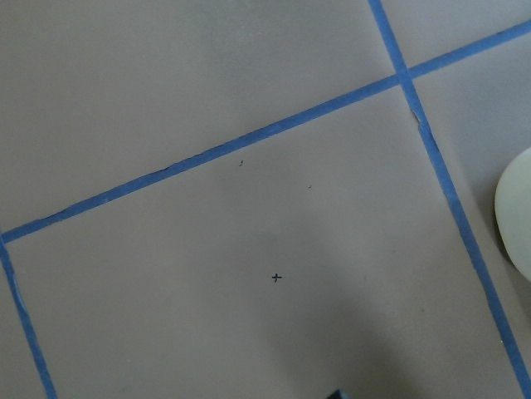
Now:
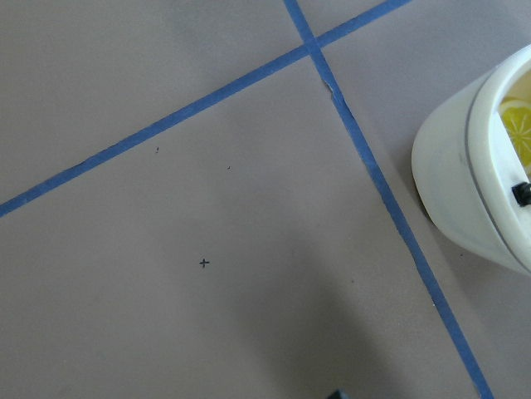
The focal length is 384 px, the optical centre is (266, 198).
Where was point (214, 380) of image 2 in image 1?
out of view
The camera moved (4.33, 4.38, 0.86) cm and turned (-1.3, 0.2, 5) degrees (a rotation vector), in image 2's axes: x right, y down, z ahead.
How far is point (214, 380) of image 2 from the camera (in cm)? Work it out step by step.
Same point in image 1: out of view, so can't triangulate
Estimated depth: about 33.5 cm
